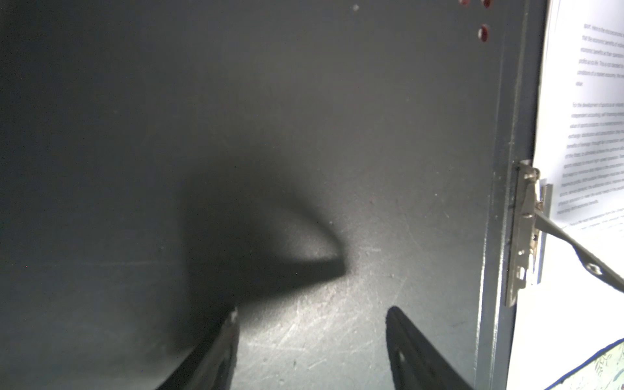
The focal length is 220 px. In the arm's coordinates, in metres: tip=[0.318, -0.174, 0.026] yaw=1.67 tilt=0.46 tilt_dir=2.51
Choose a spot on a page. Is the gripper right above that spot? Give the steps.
Page: at (570, 313)
Spot straight below the gripper: (303, 307)
Gap right in the picture ≈ 0.248 m
Gap up in the picture ≈ -0.059 m
Picture right, in the arm's axes = (cos(yaw), sin(yaw)) = (cos(1.67), sin(1.67)) = (-0.099, 0.995)
Picture up, in the arm's axes = (-sin(yaw), cos(yaw)) = (-0.995, -0.099)
Move = gap right × picture right + gap up × picture up = 0.248 × (-0.099, 0.995) + (-0.059) × (-0.995, -0.099) = (0.034, 0.253) m
Target = tip + move = (0.318, -0.174) + (0.034, 0.253) = (0.352, 0.079) m
Length of the move = √(0.034² + 0.253²) = 0.255 m
Lined up (within 0.02 m)? 0.255 ≥ 0.02, so no
